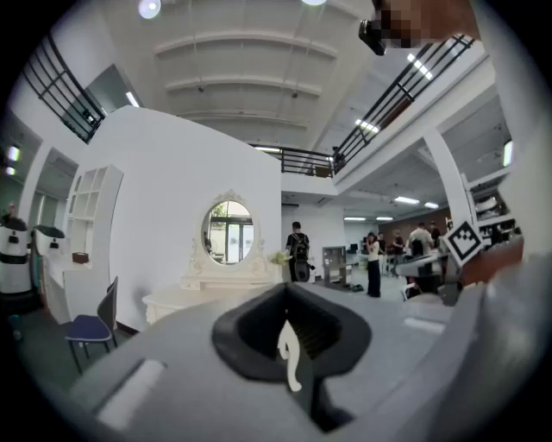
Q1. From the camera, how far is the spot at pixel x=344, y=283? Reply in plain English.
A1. The camera is separated from the spot at pixel x=344, y=283 by 4.12 m.

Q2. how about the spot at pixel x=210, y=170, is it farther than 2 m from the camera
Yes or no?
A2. no

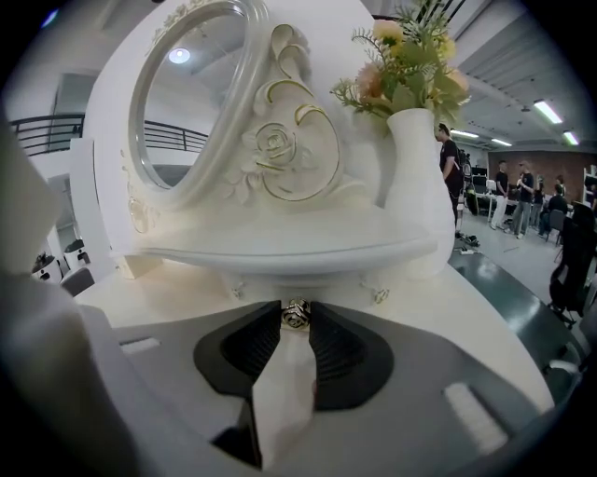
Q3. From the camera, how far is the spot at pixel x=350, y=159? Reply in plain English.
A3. The camera is separated from the spot at pixel x=350, y=159 by 0.19 m.

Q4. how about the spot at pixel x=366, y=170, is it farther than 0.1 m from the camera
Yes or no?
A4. yes

